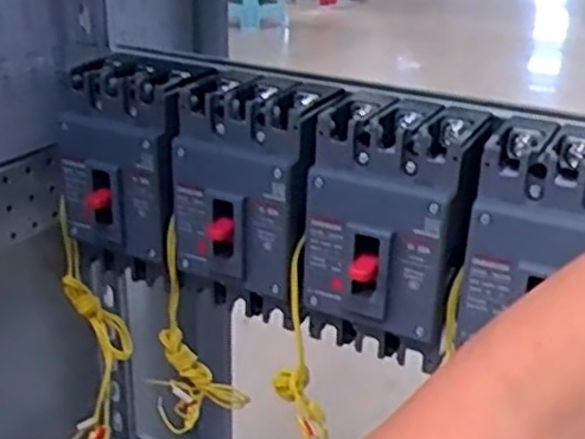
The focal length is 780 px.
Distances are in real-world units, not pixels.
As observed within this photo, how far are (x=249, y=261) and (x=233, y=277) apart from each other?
0.018 m

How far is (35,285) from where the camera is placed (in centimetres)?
57.1

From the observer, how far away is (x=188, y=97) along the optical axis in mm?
432

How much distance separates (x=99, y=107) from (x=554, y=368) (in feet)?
1.054

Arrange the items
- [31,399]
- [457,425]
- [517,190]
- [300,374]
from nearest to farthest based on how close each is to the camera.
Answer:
1. [457,425]
2. [517,190]
3. [300,374]
4. [31,399]

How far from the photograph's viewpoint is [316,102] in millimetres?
414

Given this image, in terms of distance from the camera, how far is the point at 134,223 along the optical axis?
0.466 meters

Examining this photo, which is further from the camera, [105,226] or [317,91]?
[105,226]

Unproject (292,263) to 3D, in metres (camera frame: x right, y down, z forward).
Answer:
(0.000, 0.024, 0.423)

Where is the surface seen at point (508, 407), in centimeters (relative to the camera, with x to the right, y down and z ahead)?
(6.1, 5.3, 22.3)

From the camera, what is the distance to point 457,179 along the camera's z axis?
1.203 feet

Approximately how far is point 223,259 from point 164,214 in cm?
5.0

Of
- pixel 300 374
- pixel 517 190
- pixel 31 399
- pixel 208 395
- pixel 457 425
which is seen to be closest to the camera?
pixel 457 425

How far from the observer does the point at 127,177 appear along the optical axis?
0.453 metres

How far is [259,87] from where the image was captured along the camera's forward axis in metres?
0.438

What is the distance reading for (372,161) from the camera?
0.387 m

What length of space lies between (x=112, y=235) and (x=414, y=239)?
0.638 feet

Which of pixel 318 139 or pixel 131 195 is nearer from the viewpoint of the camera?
pixel 318 139

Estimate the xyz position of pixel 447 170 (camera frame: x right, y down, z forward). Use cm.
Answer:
(7.3, -2.3, 36.9)

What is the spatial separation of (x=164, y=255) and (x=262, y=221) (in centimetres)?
8.1

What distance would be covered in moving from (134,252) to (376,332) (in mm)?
155

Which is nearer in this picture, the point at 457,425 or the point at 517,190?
the point at 457,425

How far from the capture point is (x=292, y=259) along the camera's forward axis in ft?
1.382
